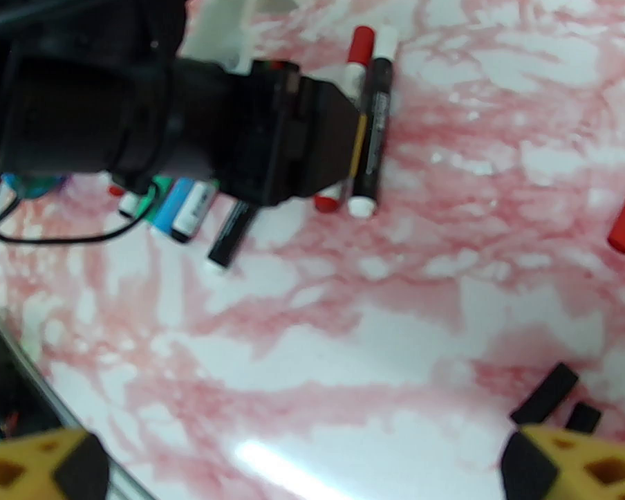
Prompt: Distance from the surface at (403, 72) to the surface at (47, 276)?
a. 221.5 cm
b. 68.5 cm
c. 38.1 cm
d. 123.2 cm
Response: c

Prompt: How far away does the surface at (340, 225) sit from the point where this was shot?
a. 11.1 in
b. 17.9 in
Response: a

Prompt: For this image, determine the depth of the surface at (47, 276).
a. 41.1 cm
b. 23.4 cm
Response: a

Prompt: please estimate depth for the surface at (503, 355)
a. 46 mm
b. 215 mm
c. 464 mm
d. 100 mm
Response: b

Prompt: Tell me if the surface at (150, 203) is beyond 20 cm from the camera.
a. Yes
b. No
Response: a

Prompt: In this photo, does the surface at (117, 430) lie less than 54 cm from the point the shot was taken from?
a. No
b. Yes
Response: b

